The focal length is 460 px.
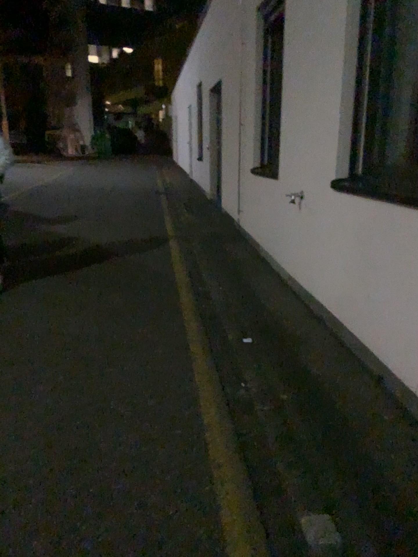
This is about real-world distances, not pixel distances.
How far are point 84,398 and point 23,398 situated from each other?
1.06ft

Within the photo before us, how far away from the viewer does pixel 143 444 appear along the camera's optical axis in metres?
2.13

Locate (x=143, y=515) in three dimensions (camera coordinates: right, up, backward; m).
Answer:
(-0.24, -0.92, -1.74)

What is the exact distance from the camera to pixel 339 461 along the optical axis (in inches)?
78.0

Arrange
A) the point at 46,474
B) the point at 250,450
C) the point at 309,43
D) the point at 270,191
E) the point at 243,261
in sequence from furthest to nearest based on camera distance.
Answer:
the point at 243,261 > the point at 270,191 > the point at 309,43 > the point at 250,450 > the point at 46,474

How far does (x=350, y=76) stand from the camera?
2916mm

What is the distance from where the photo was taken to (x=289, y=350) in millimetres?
2990

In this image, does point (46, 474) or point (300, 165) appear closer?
point (46, 474)

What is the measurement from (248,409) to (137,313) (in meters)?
1.51

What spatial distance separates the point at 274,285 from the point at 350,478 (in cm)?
243

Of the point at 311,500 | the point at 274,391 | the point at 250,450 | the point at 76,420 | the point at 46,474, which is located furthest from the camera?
the point at 274,391

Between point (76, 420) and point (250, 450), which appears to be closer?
point (250, 450)

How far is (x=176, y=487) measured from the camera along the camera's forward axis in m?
1.87

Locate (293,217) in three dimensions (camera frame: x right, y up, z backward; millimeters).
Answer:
(725, 463, -3881)

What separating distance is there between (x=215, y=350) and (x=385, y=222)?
53.2 inches

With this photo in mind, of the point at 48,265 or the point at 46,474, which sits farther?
the point at 48,265

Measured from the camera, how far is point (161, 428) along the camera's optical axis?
2.25m

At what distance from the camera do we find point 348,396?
7.99ft

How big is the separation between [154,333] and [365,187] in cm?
173

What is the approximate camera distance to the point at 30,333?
3.26m

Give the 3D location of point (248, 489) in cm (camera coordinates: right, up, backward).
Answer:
(17, -90, -189)

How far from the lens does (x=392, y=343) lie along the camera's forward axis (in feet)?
8.03

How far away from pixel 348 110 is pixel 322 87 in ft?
1.43
